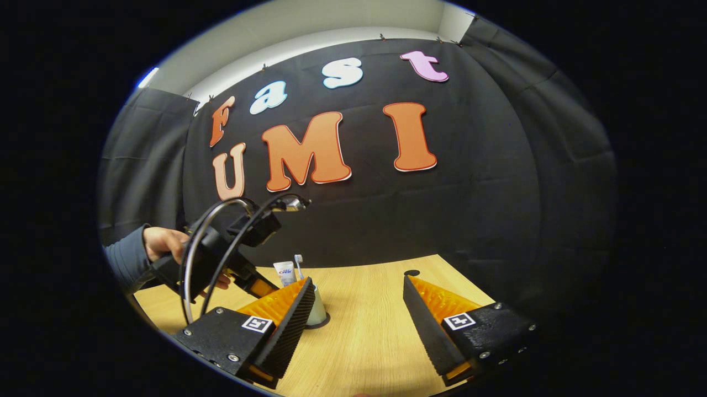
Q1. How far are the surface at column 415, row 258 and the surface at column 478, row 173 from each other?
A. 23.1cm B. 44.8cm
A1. B.

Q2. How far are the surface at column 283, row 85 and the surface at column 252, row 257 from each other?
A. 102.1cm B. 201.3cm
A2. A.

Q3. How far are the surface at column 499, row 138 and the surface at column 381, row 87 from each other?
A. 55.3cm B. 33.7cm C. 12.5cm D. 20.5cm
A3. A.

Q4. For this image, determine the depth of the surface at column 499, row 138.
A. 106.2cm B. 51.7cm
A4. B.

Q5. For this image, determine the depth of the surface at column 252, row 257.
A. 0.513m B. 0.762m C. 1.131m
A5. B.

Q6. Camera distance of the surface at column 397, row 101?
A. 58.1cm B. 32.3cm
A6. A.

